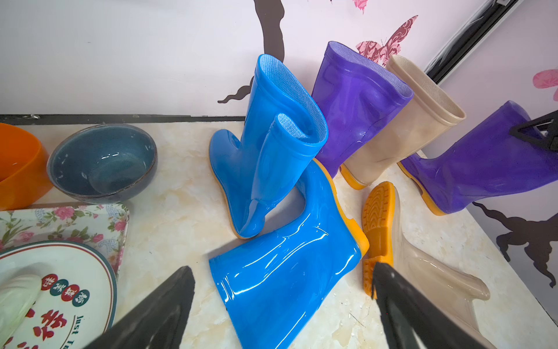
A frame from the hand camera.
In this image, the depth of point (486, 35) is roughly 0.58 meters.
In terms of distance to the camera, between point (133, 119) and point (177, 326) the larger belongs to point (133, 119).
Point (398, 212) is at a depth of 0.42 meters.
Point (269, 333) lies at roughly 0.28 meters from the camera.
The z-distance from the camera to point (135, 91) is 0.43 meters.
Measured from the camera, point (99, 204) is 0.32 meters away.
